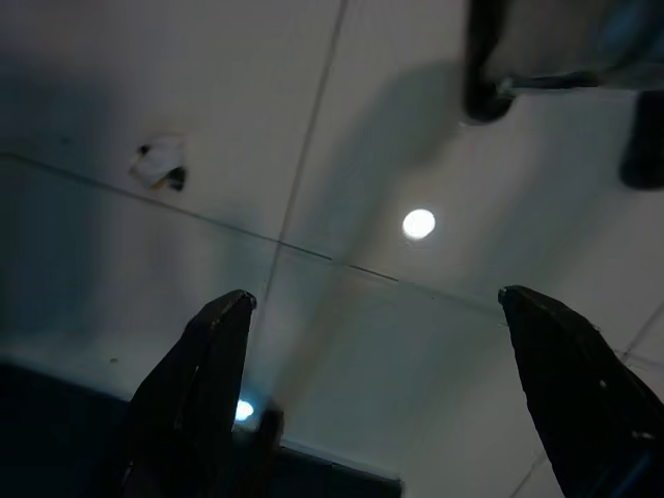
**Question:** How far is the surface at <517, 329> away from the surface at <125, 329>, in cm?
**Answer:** about 85.9 centimetres

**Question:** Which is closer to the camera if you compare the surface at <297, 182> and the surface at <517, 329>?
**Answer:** the surface at <517, 329>

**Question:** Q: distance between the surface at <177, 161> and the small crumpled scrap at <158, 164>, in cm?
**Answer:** about 3.7 centimetres

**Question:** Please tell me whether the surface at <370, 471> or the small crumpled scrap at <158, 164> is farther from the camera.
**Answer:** the surface at <370, 471>

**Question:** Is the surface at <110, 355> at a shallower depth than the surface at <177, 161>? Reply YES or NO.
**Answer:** NO

